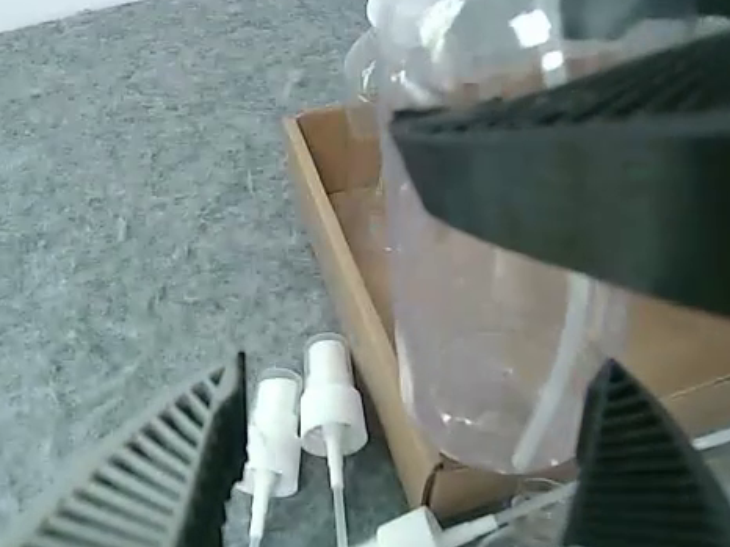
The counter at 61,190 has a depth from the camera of 12 in.
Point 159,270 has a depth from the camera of 11 in.
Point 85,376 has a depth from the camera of 10 in.
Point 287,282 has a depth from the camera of 11 in.
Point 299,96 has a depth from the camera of 13 in.
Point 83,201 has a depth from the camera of 12 in.
